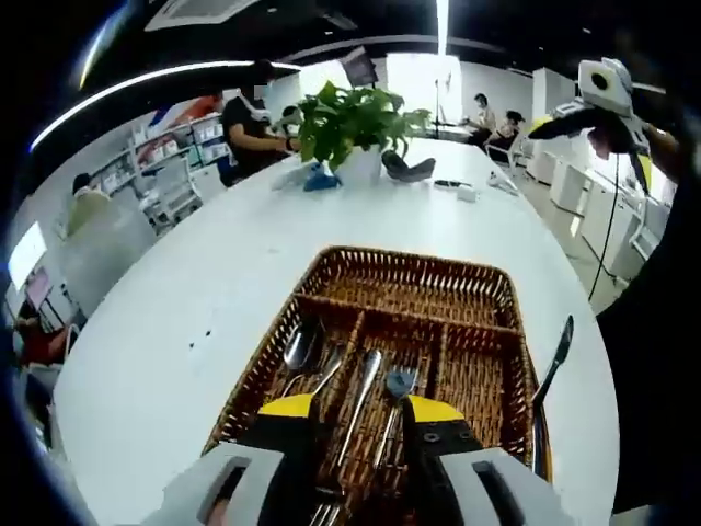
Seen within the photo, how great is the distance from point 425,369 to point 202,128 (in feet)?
19.10

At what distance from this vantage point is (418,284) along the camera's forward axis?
312 mm

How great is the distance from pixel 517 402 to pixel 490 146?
9.372ft

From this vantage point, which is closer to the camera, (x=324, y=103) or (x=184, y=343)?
(x=184, y=343)

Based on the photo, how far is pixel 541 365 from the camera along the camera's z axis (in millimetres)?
206

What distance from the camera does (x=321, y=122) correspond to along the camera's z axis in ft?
1.53

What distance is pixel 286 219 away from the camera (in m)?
0.51

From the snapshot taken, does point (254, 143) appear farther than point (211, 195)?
No

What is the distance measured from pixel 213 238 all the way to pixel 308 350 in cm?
46.6

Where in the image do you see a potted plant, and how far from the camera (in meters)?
[356, 126], 0.463 meters

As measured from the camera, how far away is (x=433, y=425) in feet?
0.28

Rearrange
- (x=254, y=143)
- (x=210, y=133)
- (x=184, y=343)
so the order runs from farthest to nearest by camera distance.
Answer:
(x=210, y=133) > (x=254, y=143) > (x=184, y=343)

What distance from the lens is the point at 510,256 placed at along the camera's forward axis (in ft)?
1.18

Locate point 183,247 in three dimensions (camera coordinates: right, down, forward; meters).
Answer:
(-0.502, -0.108, 0.494)

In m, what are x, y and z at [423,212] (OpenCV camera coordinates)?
(0.134, -0.167, 0.495)

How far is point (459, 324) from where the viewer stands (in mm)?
212

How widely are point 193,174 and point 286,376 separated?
2778 mm

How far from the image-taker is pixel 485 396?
19.1 centimetres

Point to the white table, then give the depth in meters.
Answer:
(208, 284), 0.359 meters

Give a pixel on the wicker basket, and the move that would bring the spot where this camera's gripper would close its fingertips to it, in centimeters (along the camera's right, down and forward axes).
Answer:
(464, 277), offset (13.7, -6.1, 16.3)
